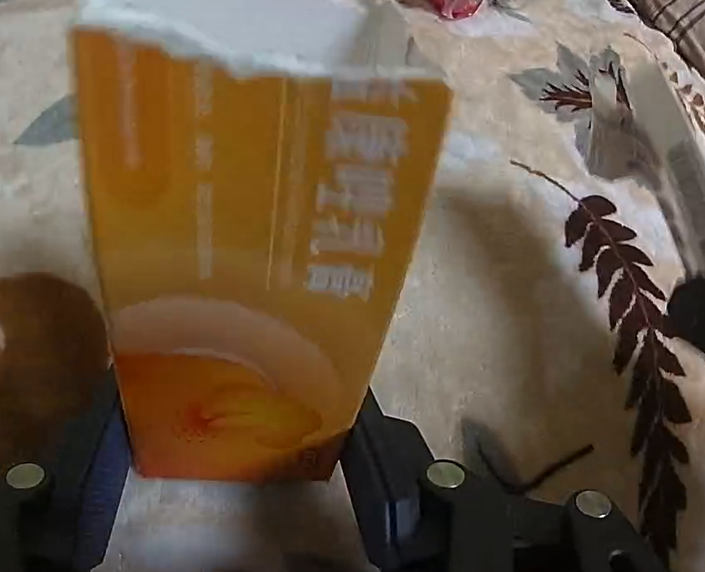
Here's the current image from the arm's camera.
Prompt: Can you see an orange carton? Reply YES or NO.
Response: YES

